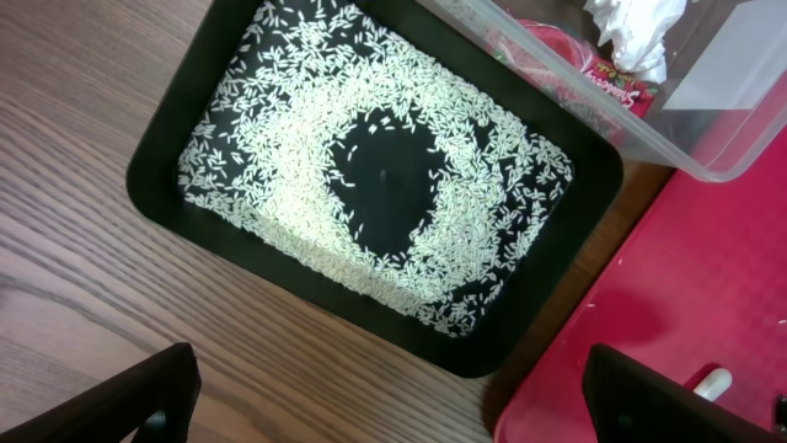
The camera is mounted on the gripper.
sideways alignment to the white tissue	right 149 millimetres
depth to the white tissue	247 millimetres
